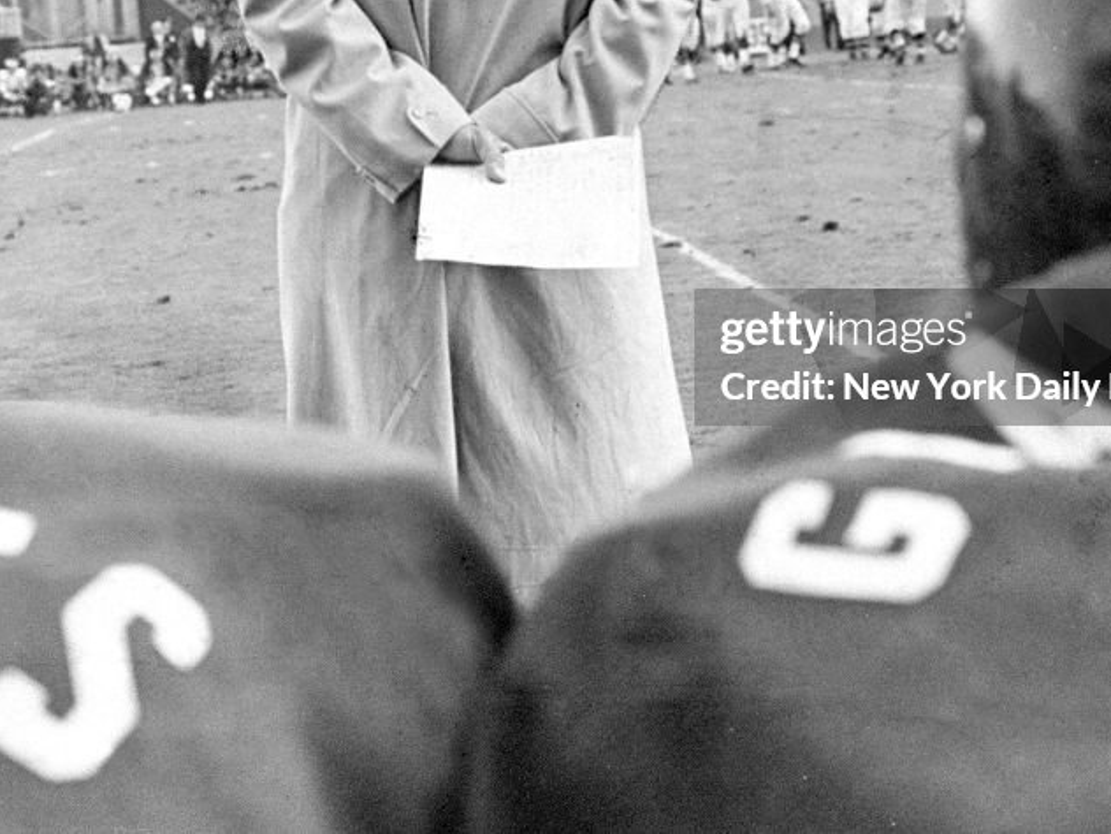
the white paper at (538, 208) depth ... 3.687 m
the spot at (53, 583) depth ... 2.143 m
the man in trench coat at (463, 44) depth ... 3.755 m
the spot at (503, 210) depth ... 3.683 m
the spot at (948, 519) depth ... 2.089 m
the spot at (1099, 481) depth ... 2.088 m
